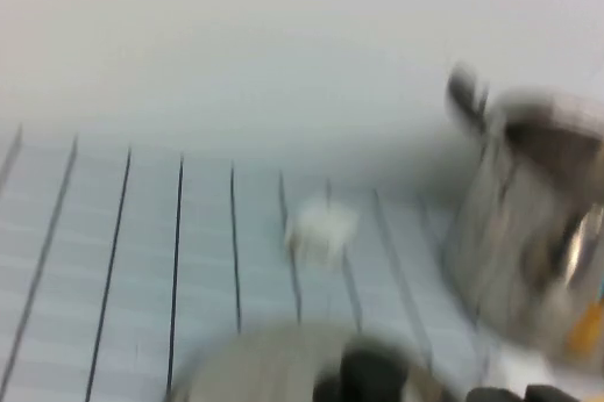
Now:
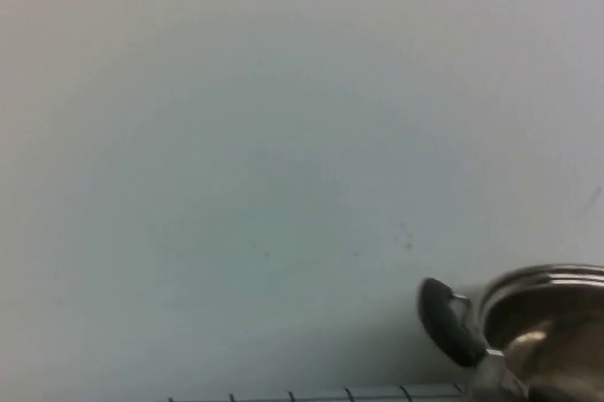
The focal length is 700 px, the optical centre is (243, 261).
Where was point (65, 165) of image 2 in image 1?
out of view
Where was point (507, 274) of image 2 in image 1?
[524, 107]
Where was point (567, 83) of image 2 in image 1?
out of view
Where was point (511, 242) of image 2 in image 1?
[533, 80]
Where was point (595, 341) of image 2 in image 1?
[584, 177]
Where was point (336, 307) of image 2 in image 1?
[377, 112]
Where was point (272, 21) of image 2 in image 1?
out of view
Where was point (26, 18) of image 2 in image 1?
out of view
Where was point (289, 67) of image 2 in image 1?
out of view
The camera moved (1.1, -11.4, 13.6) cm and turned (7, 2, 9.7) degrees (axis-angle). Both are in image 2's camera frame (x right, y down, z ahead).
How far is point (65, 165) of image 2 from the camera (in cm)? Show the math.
Match in image 1: out of view, so can't triangulate
Depth by eye: about 45.6 cm
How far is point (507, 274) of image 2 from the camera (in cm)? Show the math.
Match in image 1: (524, 107)
Lens distortion: small
Without the rotation = (524, 107) rotated by (-7, -2, -9.7) degrees = (468, 155)
Shift in y = 155 - 274 = -119 px
Pixels from centre = 155 - 261 = -106 px
Depth = (focal length * move down - pixels from centre * move ahead) / shift = (700 * (-11.4) - (-106) * 13.6) / (-119) = (-7980 - (-1441.6)) / (-119) = -6538.4 / (-119) = 54.9 cm
